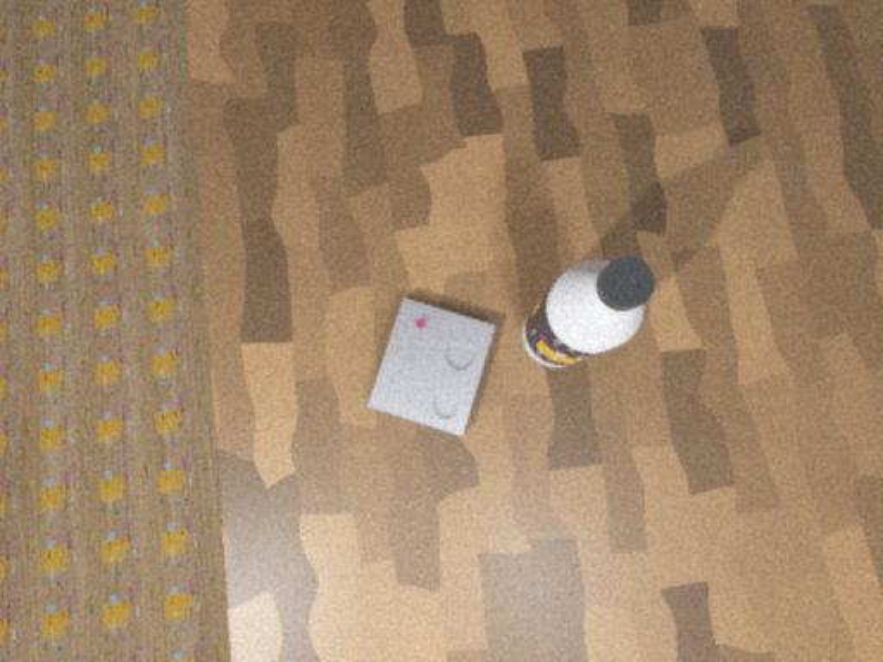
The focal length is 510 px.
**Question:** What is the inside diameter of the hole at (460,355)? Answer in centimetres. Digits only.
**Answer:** 2.7

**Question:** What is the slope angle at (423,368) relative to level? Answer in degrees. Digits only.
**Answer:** 0

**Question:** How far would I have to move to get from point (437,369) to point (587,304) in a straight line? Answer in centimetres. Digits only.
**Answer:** 17.3

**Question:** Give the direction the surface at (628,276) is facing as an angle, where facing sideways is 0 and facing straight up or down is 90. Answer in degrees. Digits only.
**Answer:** 90

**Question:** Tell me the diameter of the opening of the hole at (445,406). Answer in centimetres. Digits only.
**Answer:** 2.2

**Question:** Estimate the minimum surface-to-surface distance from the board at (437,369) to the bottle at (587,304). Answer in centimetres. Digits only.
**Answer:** 2.7

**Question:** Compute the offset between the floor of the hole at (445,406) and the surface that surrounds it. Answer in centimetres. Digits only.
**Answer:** 0.5

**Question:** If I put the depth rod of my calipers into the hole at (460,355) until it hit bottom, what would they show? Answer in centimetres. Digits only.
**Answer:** 0.6

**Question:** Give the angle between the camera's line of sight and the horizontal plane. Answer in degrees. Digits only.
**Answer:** 81

